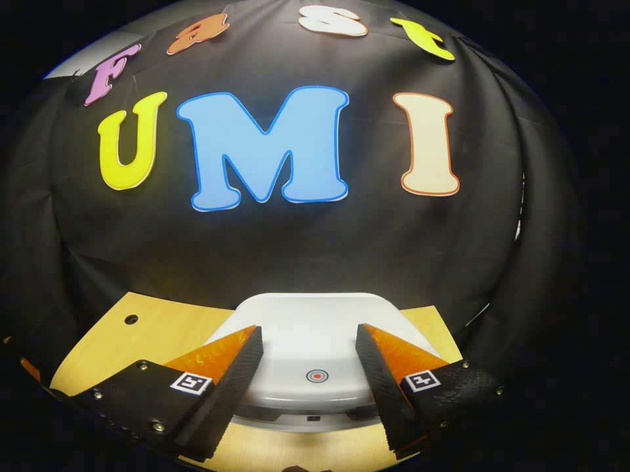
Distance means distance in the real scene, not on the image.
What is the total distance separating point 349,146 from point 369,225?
0.198 meters

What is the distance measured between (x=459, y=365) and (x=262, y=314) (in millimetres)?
217

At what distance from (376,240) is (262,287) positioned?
0.313 metres

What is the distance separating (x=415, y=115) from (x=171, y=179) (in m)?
0.565

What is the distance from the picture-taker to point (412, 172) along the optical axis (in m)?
0.401

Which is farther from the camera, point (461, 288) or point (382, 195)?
point (461, 288)

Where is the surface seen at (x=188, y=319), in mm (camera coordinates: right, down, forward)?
(-375, 278, 487)

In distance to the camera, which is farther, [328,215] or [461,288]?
[461,288]

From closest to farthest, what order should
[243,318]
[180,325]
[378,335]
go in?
[378,335] → [243,318] → [180,325]

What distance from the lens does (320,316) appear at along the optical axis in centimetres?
22.7

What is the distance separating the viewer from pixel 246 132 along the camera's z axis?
1.136 feet

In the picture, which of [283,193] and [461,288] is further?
[461,288]

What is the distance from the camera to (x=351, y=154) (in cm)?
38.3

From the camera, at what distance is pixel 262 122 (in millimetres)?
343

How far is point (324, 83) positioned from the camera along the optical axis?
313 millimetres

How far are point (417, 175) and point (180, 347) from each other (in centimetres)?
75.3

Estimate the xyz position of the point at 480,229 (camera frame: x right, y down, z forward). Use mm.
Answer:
(466, -26, 453)

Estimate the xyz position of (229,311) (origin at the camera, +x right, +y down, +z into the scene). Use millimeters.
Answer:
(-254, 254, 545)

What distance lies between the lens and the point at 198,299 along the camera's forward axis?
53.4 cm

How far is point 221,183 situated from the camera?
388mm

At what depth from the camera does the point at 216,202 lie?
406 mm

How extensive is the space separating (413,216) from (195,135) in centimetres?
52.5

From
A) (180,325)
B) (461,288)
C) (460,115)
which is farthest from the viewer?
(461,288)
